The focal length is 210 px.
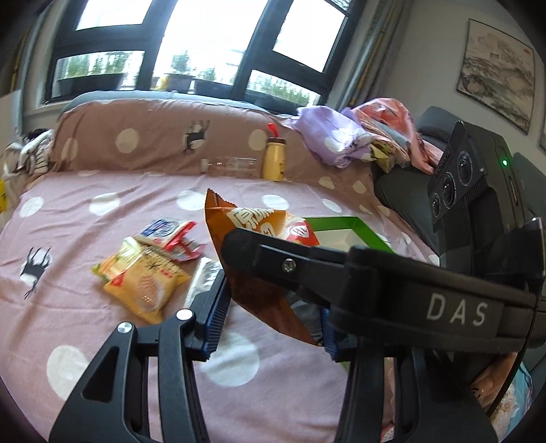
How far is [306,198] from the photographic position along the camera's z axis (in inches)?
23.16

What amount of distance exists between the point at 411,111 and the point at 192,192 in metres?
1.419

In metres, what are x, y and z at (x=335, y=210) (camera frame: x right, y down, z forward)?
(0.184, -0.038, 0.599)

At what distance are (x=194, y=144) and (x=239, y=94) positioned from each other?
0.782 m

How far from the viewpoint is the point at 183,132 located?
1.663 ft

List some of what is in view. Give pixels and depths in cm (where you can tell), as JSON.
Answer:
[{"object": "brown dotted cushion", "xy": [153, 143], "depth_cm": 47.5}, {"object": "red-and-blue packet", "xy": [170, 234], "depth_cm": 27.9}, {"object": "yellow bottle", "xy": [274, 159], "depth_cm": 62.6}, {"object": "yellow snack packet", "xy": [143, 283], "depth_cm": 20.1}, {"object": "pink dotted bedspread", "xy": [85, 211]}, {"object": "clear bottle", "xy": [232, 165]}]

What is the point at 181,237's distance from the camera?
0.285 meters

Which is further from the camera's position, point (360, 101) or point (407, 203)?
point (360, 101)

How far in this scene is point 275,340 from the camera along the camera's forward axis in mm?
229

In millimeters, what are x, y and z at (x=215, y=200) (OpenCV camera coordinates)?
(-29, -11, 100)

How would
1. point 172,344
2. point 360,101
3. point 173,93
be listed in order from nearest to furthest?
point 172,344 → point 173,93 → point 360,101

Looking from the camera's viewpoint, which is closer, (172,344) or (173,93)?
(172,344)

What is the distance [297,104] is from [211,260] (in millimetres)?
1466

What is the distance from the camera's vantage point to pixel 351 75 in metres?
1.127

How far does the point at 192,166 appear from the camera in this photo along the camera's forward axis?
550 millimetres

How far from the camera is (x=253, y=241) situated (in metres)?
0.082

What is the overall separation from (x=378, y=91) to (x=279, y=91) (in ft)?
2.424

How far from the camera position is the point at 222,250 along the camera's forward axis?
8.8cm
